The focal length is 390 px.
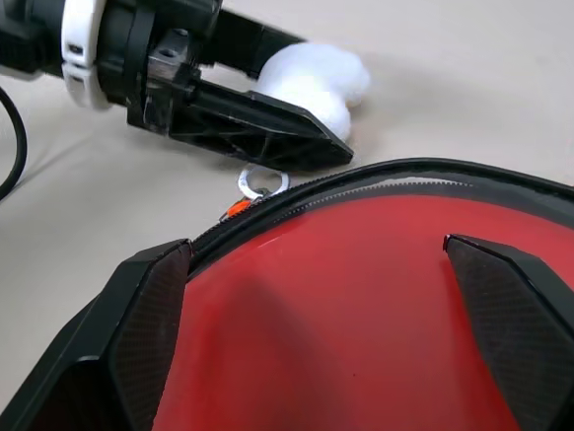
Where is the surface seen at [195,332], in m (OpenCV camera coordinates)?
(-0.022, 0.028, 0.092)

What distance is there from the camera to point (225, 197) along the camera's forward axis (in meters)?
0.166

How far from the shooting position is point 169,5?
0.147 m

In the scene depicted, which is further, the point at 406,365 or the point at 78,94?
the point at 78,94

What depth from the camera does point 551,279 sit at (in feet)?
0.234

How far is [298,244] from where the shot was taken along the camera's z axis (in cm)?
11.4

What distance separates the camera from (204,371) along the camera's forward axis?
0.087 m

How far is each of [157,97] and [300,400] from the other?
123mm

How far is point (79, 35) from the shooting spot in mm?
138

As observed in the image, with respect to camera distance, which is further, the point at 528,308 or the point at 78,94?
the point at 78,94

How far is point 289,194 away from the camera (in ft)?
0.412

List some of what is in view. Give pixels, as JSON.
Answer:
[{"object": "small metal ring", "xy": [260, 184]}, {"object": "red panel", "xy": [341, 307]}]

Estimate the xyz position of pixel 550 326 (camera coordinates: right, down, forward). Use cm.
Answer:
(4.4, 1.8, 6.5)

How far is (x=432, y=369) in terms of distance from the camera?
8.5 cm

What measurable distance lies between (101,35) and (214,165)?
0.069 m

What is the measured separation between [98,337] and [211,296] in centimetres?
4.1

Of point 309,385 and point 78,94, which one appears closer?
point 309,385
